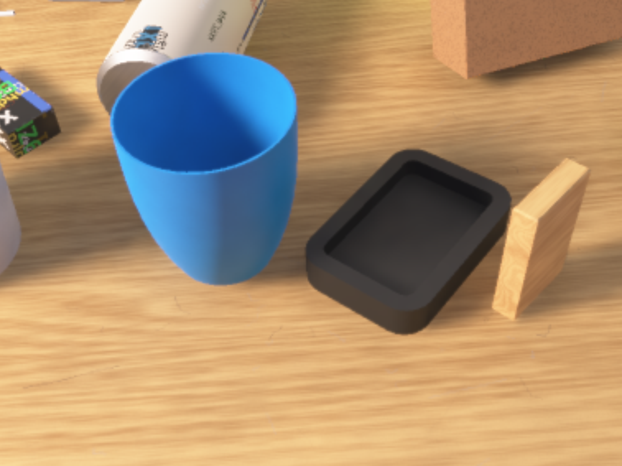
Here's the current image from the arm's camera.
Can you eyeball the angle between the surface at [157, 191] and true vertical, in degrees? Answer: 1
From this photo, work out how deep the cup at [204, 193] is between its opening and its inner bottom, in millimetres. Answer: 86
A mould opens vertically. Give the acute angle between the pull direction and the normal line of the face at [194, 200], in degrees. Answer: 89
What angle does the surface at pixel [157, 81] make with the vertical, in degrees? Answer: 0
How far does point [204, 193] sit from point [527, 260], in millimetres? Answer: 136
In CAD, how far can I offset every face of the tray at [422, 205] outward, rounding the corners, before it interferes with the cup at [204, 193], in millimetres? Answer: 12
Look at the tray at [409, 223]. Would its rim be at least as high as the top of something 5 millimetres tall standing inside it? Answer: yep
